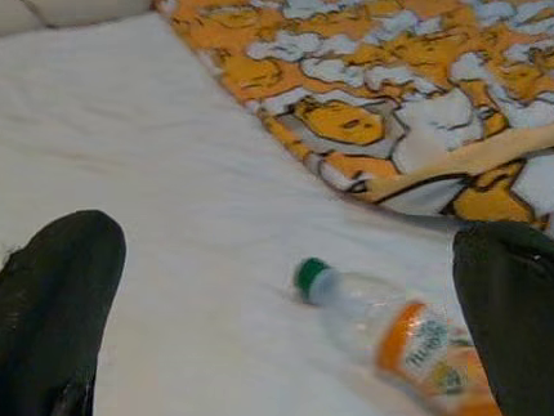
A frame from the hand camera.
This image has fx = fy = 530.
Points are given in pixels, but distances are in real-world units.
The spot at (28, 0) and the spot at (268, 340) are 96.9 cm apart.
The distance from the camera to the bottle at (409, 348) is 35.3 cm.
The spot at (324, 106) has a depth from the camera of 71.7 cm.
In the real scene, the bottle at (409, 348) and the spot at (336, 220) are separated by 19.6 cm, point to point.
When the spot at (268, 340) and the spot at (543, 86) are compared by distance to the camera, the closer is the spot at (268, 340).
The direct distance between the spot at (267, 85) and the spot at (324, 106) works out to 11.4 cm.
